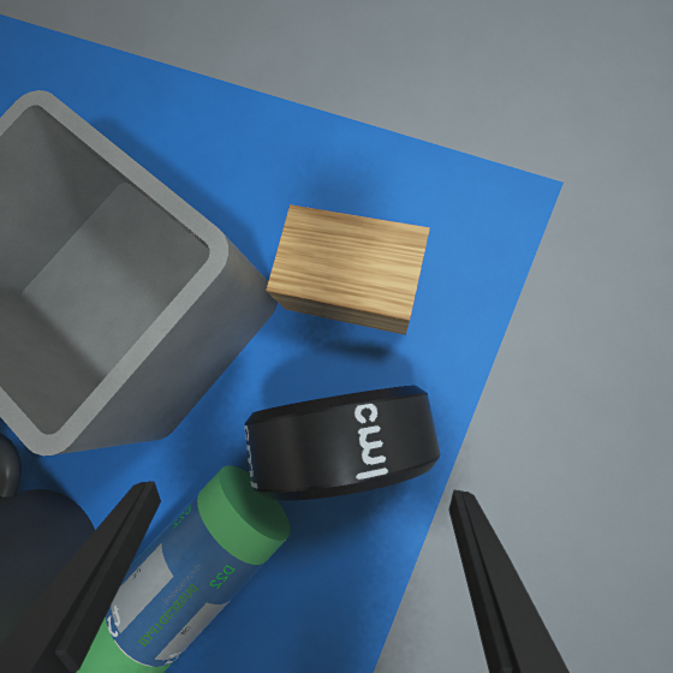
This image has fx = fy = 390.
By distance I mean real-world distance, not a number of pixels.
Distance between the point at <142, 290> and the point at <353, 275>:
14.0 cm
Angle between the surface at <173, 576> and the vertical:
85 deg
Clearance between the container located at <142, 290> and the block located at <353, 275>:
0.6 cm
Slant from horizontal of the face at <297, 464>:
18 deg
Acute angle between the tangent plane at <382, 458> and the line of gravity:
64 deg
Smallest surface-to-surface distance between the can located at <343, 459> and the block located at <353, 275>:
3.2 cm
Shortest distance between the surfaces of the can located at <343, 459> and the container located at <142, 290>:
4.3 cm
